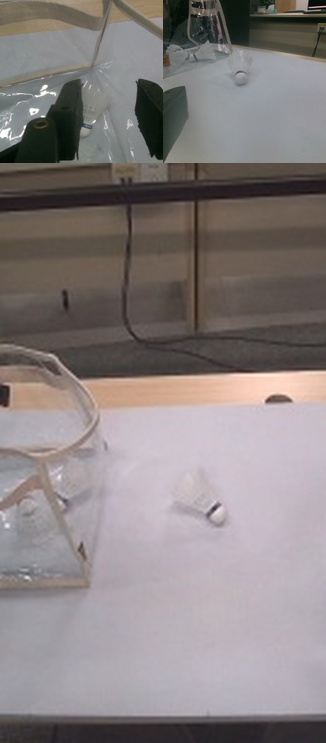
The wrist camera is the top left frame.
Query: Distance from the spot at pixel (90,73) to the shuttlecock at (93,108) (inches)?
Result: 2.7in
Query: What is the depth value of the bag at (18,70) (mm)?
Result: 336mm
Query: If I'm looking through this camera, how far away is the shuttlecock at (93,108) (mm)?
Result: 336mm
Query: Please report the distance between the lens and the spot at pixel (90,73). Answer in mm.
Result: 359mm
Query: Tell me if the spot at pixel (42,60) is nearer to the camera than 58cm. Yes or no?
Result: yes
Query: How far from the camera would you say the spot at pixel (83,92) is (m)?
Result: 0.343m
